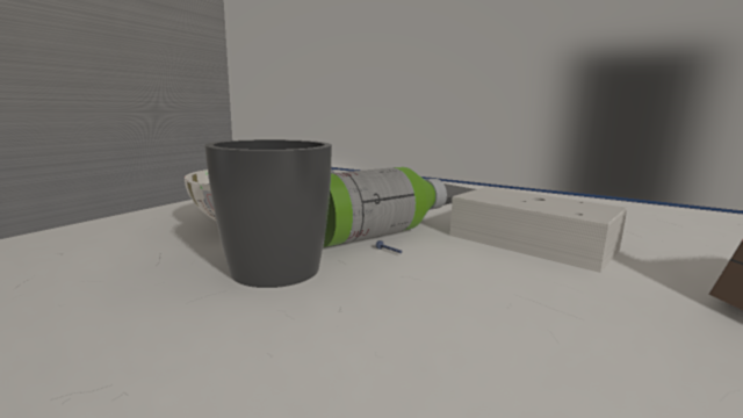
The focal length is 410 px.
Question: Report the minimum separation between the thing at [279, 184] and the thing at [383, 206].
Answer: 1 centimetre

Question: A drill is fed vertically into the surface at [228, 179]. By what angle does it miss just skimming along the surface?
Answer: 3 degrees

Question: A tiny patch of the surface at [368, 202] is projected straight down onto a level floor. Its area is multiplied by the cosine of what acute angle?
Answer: 72 degrees

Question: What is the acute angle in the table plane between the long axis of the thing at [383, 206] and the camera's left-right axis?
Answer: 36 degrees

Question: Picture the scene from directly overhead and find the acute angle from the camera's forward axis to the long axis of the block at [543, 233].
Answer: 49 degrees

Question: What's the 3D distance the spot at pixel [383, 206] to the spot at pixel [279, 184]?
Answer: 12 centimetres

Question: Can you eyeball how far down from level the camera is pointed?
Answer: 14 degrees

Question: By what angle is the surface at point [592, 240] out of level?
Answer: 90 degrees

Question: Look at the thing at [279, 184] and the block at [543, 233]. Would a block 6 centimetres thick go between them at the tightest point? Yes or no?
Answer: yes

